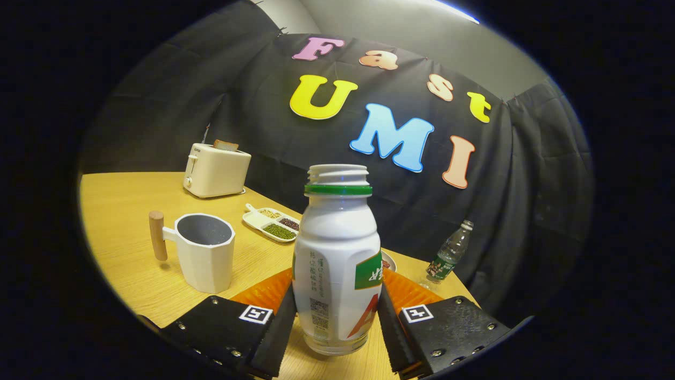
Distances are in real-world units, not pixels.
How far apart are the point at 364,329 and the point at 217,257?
0.153 metres

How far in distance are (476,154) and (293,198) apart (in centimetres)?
94.8

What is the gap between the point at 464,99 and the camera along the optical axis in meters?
0.680

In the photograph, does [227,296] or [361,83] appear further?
[361,83]

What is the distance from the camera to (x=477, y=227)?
2.060ft

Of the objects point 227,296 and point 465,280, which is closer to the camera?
point 227,296

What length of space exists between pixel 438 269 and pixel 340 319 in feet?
1.080

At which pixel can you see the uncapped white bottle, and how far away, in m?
[336, 266], 0.080 m

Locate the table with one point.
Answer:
[119,212]

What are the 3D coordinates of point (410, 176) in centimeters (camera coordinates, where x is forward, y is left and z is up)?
(72.1, -31.7, 6.8)

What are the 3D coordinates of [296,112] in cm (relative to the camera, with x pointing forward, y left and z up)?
(77.0, 19.7, 43.4)

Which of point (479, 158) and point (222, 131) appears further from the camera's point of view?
point (222, 131)

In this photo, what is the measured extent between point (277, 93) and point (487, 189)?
48.22 inches

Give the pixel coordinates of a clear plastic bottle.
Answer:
(449, 255)

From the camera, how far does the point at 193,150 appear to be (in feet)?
1.184

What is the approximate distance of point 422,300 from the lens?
0.076m

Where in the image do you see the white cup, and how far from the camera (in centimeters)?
(205, 255), 12.2 centimeters

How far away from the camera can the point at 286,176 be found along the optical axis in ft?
2.545

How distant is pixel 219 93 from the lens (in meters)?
0.755

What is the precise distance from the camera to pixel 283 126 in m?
0.776

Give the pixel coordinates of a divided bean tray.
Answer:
[273, 222]

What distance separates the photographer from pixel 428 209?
28.03 inches
